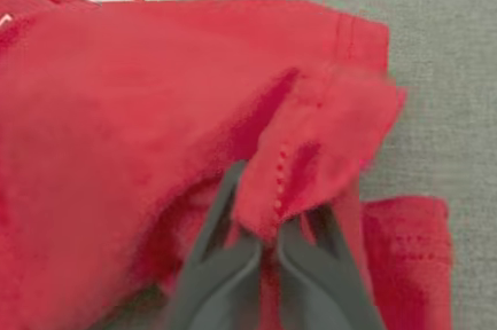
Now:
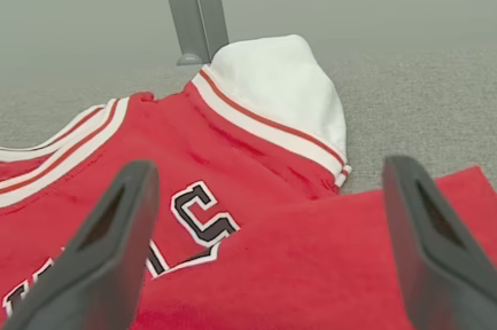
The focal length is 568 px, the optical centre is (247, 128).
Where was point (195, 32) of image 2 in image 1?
out of view
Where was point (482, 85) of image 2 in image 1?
out of view
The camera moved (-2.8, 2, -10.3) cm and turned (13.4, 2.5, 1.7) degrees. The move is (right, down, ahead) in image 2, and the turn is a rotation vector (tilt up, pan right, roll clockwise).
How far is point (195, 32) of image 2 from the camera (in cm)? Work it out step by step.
Match in image 1: out of view, so can't triangulate
Depth: about 79.0 cm
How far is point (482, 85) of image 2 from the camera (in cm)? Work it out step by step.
Match in image 1: out of view, so can't triangulate
Depth: about 37.3 cm
